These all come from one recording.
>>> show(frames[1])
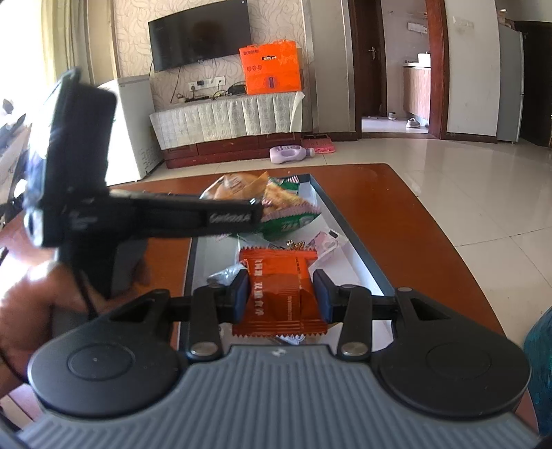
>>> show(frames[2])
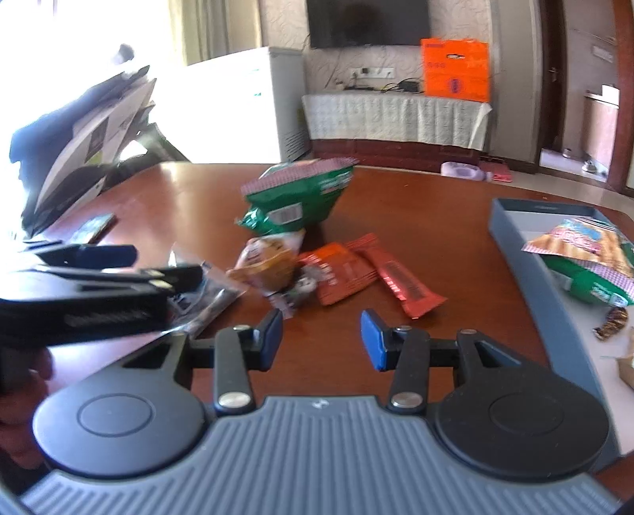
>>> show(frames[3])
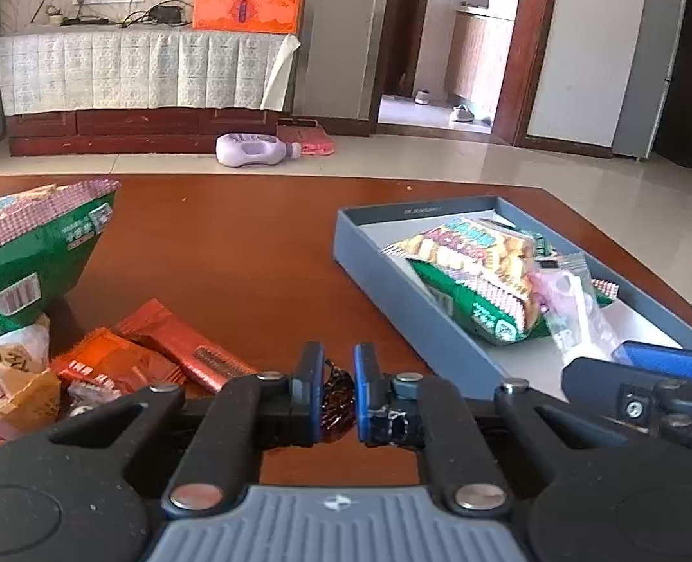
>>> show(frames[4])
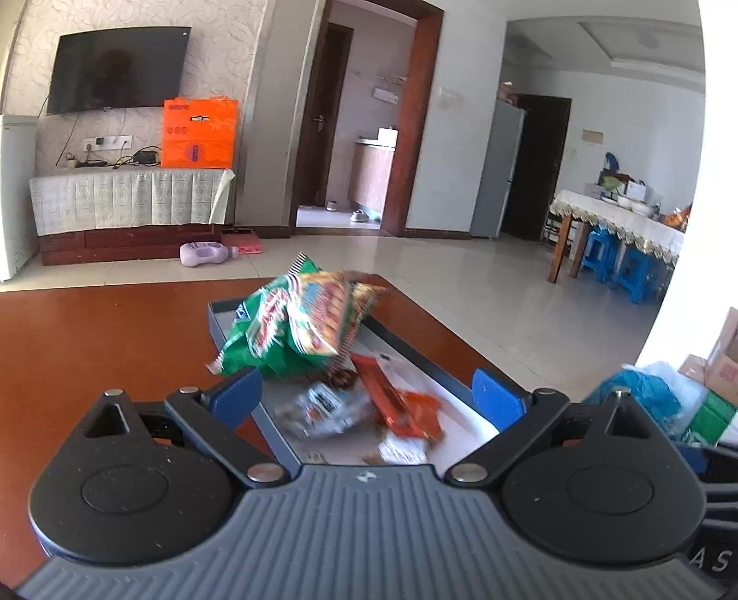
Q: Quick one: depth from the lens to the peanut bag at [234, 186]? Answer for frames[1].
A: 23 cm.
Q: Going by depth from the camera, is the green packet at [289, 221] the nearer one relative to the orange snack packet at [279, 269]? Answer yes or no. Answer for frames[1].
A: No.
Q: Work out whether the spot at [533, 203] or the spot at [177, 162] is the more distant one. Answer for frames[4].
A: The spot at [533, 203].
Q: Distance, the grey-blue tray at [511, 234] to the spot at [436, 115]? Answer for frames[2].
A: 164 cm.
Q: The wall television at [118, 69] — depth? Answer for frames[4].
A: 131 cm.
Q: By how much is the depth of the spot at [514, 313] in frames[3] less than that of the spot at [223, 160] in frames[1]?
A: 178 cm.
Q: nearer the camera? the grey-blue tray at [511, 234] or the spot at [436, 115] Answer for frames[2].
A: The grey-blue tray at [511, 234].
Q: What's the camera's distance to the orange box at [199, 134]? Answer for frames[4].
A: 151 cm.
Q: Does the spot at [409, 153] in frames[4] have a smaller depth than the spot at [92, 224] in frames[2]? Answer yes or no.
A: No.
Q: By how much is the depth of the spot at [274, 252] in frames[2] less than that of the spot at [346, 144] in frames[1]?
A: 197 cm.
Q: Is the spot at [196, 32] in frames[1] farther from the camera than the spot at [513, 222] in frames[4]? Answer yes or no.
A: No.
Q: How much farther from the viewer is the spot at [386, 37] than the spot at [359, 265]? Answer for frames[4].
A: 108 cm.
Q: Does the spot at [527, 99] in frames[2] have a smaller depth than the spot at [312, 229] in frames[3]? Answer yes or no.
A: No.
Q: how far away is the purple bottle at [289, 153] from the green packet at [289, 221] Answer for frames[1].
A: 162 cm.
